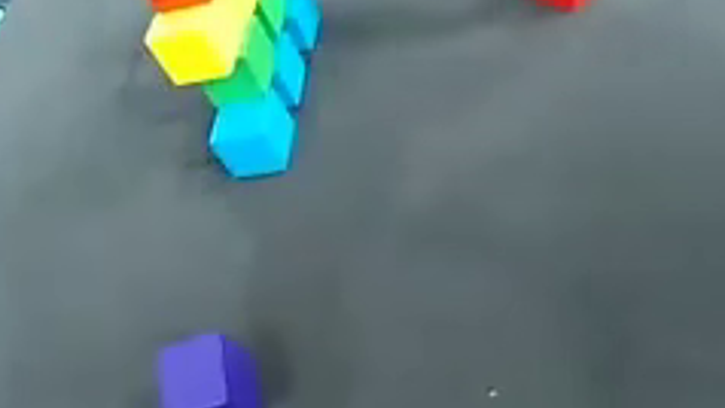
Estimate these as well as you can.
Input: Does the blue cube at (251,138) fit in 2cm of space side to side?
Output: No
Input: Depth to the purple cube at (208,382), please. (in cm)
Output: Approximately 23.0cm
